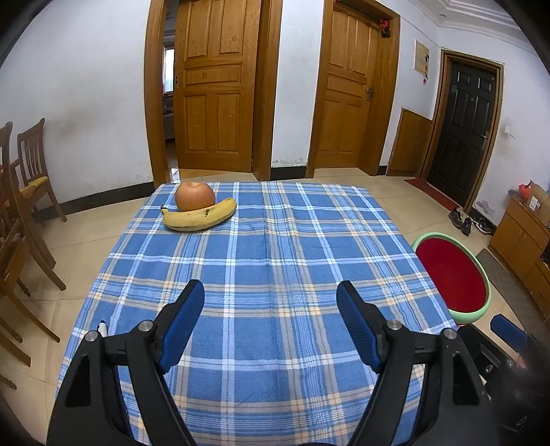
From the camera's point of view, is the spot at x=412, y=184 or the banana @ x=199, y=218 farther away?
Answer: spot at x=412, y=184
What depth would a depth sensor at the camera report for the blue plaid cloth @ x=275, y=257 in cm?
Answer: 31.1
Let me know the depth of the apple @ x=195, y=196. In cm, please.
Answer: 34.8
